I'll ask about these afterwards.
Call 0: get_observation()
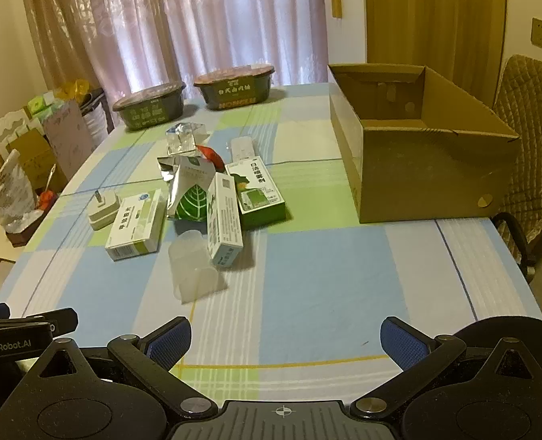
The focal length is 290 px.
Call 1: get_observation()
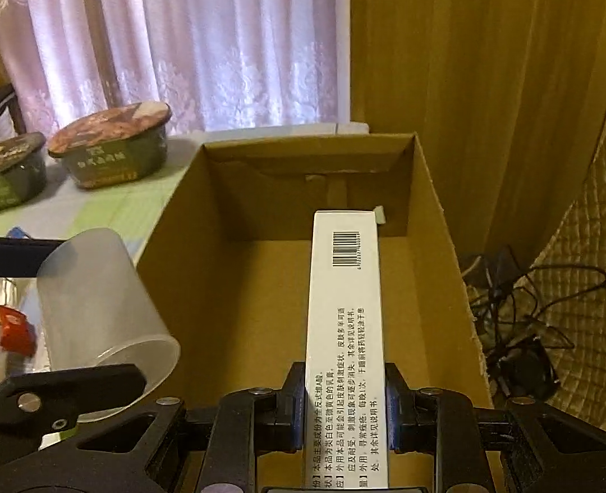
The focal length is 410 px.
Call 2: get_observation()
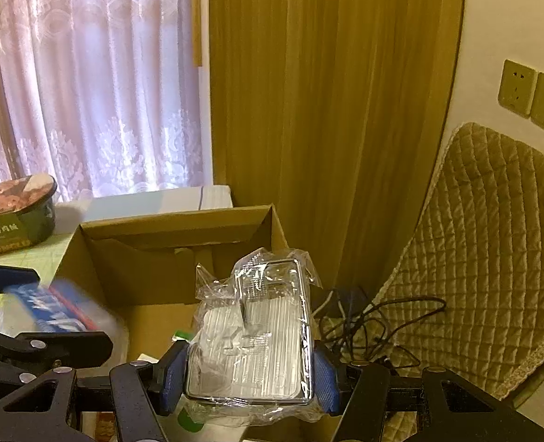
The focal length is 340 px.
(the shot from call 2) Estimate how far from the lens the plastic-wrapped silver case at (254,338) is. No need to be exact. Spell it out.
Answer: five inches
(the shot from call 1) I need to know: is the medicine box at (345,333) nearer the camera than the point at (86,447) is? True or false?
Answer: false
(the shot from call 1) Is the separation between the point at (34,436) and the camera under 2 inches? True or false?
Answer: false
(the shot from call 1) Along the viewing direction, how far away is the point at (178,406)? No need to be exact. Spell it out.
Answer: four inches
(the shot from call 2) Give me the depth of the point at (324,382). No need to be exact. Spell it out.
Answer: four inches
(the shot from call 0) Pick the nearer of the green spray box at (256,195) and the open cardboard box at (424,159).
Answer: the open cardboard box
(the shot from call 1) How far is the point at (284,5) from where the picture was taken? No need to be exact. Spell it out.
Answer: fifty inches
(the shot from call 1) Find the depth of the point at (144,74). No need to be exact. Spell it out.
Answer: fifty-seven inches
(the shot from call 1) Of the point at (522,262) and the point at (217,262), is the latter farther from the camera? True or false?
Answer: false
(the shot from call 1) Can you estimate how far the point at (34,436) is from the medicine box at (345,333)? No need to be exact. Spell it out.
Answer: four inches
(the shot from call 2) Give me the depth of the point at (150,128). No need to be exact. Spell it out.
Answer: fifty-five inches
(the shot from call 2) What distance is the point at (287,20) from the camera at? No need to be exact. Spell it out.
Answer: twenty-one inches
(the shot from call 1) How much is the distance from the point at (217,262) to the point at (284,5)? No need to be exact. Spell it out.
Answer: forty-seven inches
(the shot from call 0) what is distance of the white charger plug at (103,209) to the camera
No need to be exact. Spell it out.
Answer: seventeen inches
